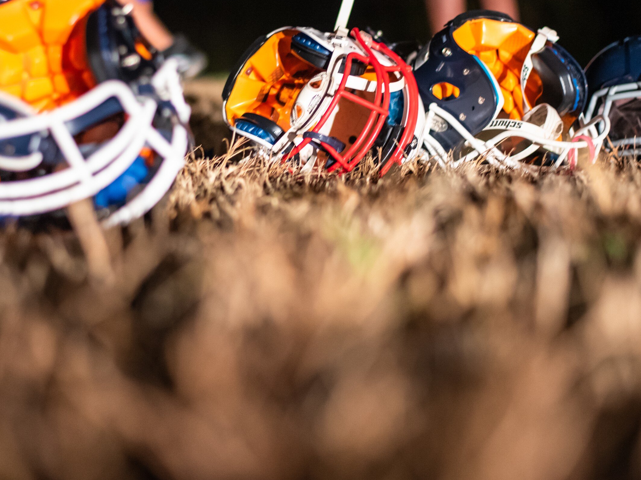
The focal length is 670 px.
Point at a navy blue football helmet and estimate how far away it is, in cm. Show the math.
Pixel: (502, 95)
Endpoints: (418, 55), (601, 141)
Size in pixels = sqrt((601 - 418)^2 + (141 - 55)^2) = 202 px
Real size: about 30.3 cm
Distance = focal length * real size / size in pixels = 670 * 30.3 / 202 = 100.5 cm
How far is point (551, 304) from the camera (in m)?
0.49
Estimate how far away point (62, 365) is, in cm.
44.8
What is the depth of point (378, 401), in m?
0.41
